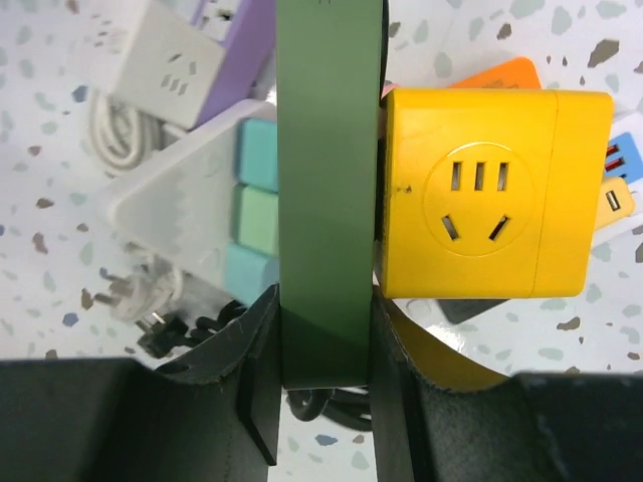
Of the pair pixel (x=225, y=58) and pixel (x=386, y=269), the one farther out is pixel (x=225, y=58).
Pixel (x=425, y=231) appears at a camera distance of 11.4 cm.
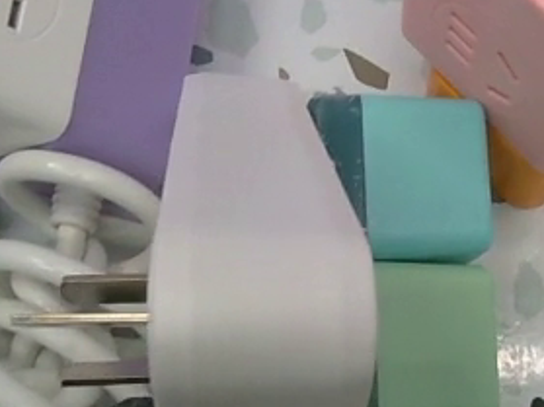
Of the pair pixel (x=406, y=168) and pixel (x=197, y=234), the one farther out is pixel (x=406, y=168).
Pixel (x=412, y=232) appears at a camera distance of 17.9 cm.
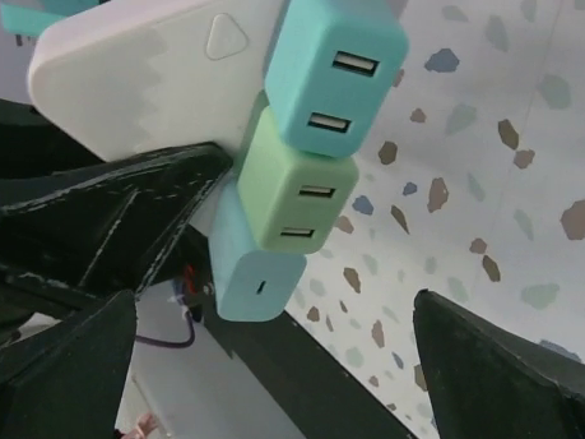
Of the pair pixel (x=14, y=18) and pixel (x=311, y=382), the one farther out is pixel (x=14, y=18).
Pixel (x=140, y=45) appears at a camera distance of 16.1 cm.
